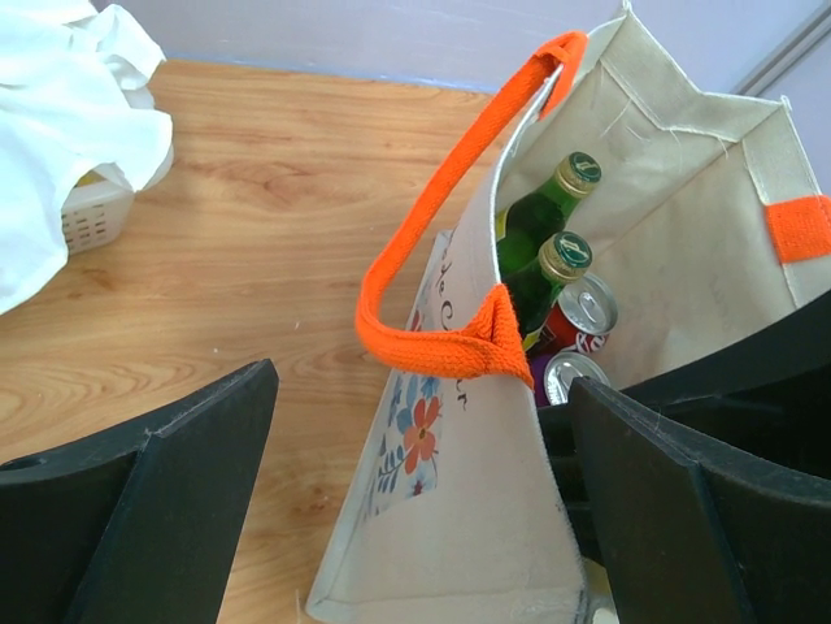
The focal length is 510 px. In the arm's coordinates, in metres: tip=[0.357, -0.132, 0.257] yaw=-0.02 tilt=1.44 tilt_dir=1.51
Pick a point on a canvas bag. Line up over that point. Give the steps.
Canvas bag: at (448, 546)
Where the gripper would land: (303, 518)
Offset right in the image ≈ 0.037 m
Offset up in the image ≈ -0.035 m
Image right, in the arm's axes = (cos(yaw), sin(yaw)) = (cos(-0.02), sin(-0.02)) = (1.000, -0.020)
Image up, in the arm's axes = (-sin(yaw), cos(yaw)) = (0.020, 1.000)
Move = offset right * image right + offset up * image up = 0.037 * (1.000, -0.020) + (-0.035) * (0.020, 1.000) = (0.036, -0.036) m
Goal = tip + move = (0.357, -0.132) + (0.036, -0.036) = (0.393, -0.168) m
Distance to move = sqrt(0.036^2 + (-0.036)^2) = 0.051 m
Lined up to begin with (within 0.02 m)? 0.051 >= 0.02, so no
